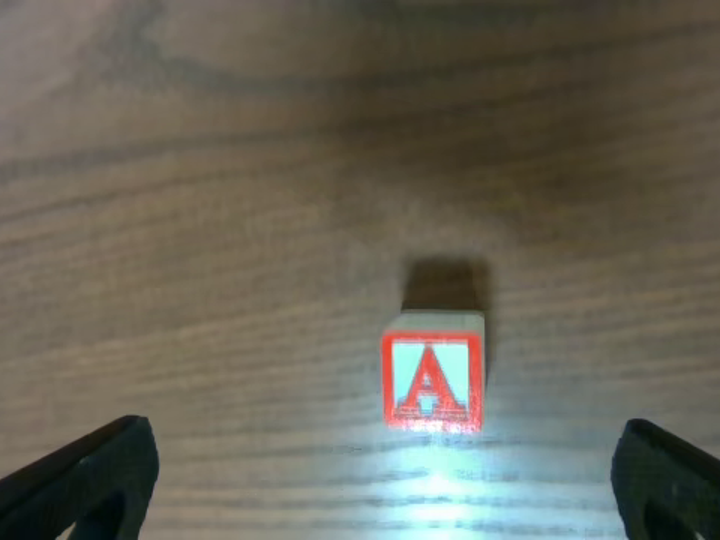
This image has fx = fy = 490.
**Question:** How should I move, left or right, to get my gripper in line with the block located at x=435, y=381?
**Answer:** To bring the tool in line with the block located at x=435, y=381, nudge it right.

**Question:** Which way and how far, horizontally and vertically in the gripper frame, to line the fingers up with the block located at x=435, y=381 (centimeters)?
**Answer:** To center the block located at x=435, y=381 on the tool axis, the gripper moves 1.7 centimeters right and 2.1 centimeters down.

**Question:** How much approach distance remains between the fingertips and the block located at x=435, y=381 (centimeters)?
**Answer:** The approach-axis offset between the TCP and the block located at x=435, y=381 is 4.4 centimeters.

